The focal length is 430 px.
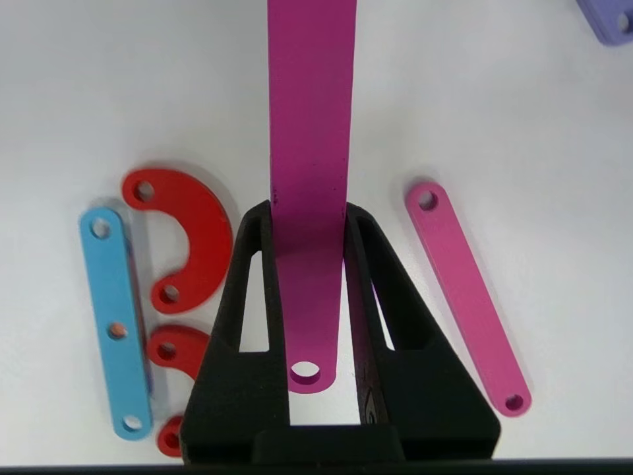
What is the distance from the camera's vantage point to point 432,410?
0.071 meters

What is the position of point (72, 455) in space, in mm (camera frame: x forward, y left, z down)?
(222, 134, 120)

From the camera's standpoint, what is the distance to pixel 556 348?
22.4cm

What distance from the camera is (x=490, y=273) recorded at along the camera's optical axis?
21.4cm

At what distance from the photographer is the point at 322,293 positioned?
0.131 metres

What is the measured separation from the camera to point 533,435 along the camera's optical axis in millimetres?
233

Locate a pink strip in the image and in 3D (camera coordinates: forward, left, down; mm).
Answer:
(310, 132), at (112, 2, -28)

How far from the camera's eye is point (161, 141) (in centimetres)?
19.2

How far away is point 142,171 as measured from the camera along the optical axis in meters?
0.186

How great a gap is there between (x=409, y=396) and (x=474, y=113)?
0.159 meters

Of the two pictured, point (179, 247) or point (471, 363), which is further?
point (471, 363)

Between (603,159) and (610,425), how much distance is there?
0.450ft

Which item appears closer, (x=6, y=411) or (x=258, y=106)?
(x=258, y=106)

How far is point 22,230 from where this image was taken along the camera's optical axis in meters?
0.197

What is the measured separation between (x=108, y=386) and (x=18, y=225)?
0.301 ft

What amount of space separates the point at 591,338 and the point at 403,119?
0.144 m

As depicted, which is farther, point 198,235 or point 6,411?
point 6,411

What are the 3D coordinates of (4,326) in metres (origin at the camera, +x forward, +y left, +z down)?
(0.205, 0.162, 0.046)
